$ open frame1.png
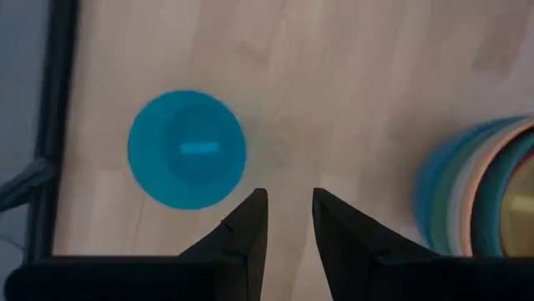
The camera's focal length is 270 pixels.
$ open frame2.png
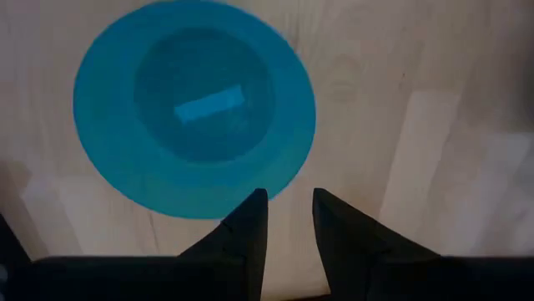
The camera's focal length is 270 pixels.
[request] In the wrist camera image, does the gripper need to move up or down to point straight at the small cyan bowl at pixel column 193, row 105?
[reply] up
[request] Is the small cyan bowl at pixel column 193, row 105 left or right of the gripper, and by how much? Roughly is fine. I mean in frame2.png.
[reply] left: 0.06 m
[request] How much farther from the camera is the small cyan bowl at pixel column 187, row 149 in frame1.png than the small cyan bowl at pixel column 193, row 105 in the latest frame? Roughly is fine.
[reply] 0.13 m
